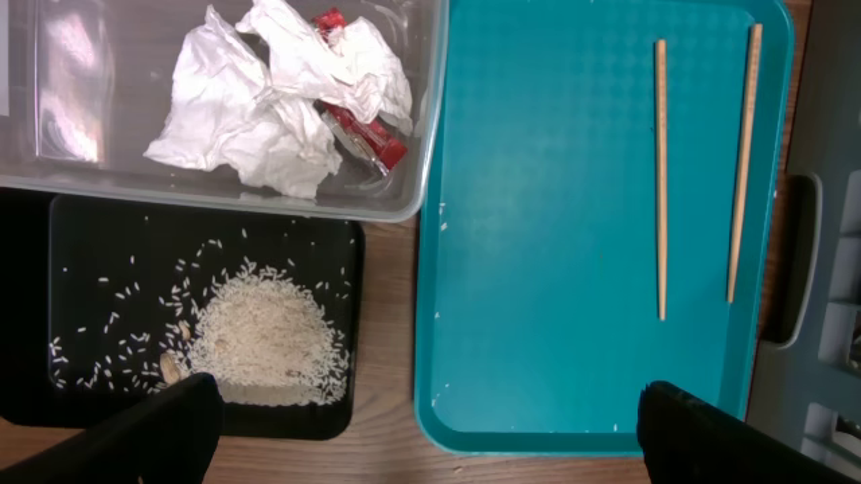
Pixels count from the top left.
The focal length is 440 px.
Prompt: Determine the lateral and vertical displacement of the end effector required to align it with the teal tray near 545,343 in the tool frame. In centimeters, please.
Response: right by 10.2 cm and down by 18.2 cm

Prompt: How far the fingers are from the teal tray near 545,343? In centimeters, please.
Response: 32.0 cm

